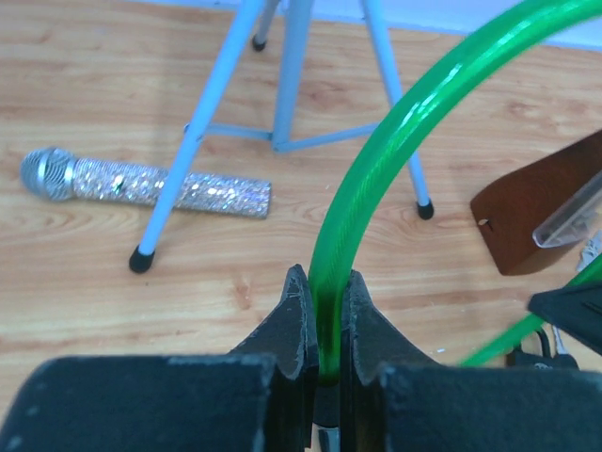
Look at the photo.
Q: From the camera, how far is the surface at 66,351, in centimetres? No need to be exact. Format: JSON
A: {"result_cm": 37}
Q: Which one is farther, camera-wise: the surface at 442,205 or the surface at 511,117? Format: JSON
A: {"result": "surface at 511,117"}
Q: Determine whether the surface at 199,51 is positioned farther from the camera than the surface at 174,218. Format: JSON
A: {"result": true}
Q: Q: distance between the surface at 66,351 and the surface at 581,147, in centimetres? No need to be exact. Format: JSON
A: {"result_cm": 49}
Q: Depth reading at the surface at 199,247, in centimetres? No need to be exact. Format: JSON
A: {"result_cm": 42}
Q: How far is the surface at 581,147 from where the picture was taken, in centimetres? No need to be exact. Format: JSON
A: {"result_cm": 35}
